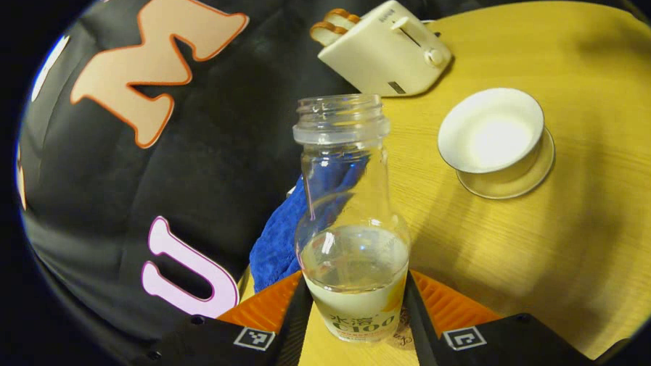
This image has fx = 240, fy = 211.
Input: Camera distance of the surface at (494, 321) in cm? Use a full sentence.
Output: The distance between the lens and the surface at (494, 321) is 5.7 cm.
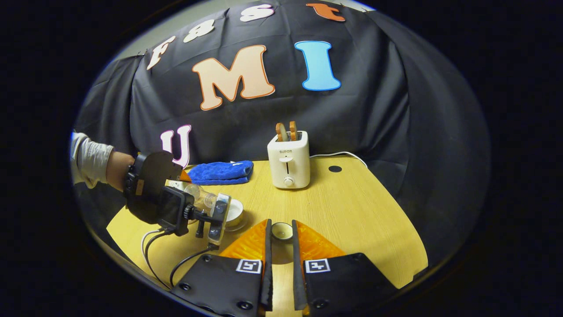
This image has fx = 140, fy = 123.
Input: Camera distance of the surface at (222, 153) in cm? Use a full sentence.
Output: The distance between the lens and the surface at (222, 153) is 71.7 cm.
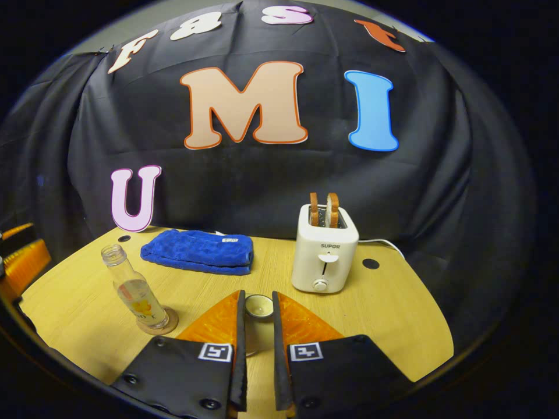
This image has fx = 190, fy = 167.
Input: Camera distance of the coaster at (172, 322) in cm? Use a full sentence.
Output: The distance between the lens and the coaster at (172, 322) is 23.7 cm.
